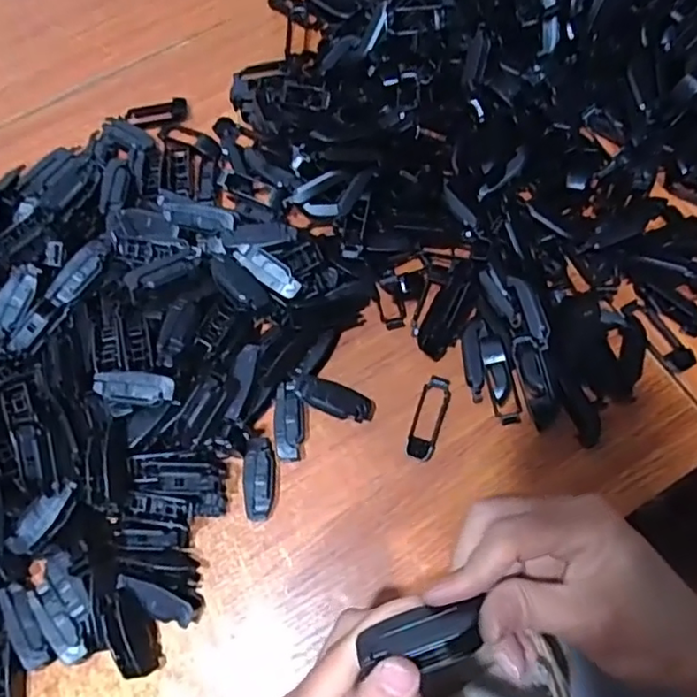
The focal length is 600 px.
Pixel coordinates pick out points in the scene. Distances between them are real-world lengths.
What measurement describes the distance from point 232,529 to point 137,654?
0.270 feet

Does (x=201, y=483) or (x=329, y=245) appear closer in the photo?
(x=201, y=483)

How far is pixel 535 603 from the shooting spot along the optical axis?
23.7 centimetres

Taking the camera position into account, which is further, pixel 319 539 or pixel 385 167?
pixel 385 167

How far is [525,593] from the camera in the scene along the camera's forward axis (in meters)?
0.239

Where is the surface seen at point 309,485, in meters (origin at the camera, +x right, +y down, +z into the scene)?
(-0.025, 0.086, 0.376)

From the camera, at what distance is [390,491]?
14.66 inches

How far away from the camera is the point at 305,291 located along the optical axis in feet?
1.303

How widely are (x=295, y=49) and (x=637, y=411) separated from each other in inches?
15.10

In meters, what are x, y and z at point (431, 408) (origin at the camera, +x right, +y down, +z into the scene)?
(0.054, 0.039, 0.388)

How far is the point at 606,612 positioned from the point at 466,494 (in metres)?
0.140

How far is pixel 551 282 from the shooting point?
1.331ft

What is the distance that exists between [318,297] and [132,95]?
0.876ft

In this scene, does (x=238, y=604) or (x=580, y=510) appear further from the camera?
(x=238, y=604)

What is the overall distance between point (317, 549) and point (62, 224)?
272mm

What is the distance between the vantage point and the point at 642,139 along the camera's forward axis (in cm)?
42.6

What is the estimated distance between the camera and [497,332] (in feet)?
1.270

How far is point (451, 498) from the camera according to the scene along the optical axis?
368 millimetres

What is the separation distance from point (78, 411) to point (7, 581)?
0.104m

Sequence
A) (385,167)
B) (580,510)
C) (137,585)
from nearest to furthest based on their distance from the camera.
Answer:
(580,510) → (137,585) → (385,167)

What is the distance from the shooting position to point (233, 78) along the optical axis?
492mm

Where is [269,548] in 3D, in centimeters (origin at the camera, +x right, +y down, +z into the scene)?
(-4.8, 12.1, 36.3)

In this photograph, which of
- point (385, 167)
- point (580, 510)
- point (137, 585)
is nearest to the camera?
point (580, 510)
